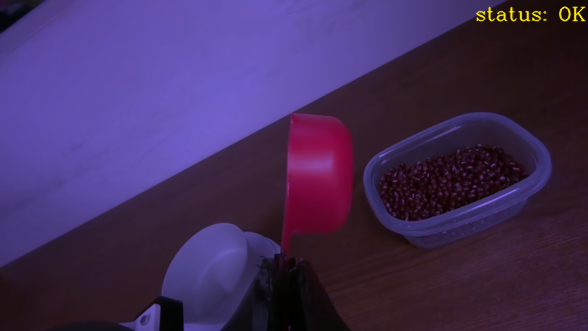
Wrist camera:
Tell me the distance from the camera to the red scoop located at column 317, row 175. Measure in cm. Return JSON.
{"value_cm": 9.1}

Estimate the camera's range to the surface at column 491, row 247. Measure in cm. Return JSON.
{"value_cm": 29.9}

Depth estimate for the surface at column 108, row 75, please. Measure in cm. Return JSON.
{"value_cm": 56.5}

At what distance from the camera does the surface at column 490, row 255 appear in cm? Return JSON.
{"value_cm": 29.5}

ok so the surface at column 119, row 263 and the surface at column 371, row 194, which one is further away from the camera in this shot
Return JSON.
{"value": "surface at column 119, row 263"}

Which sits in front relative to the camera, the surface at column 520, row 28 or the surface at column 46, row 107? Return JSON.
{"value": "surface at column 520, row 28"}

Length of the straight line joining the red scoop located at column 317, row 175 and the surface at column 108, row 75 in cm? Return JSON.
{"value_cm": 61.8}

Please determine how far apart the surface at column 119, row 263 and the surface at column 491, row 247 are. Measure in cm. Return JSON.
{"value_cm": 61.8}

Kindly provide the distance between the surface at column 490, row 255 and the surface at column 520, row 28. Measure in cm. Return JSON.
{"value_cm": 43.1}

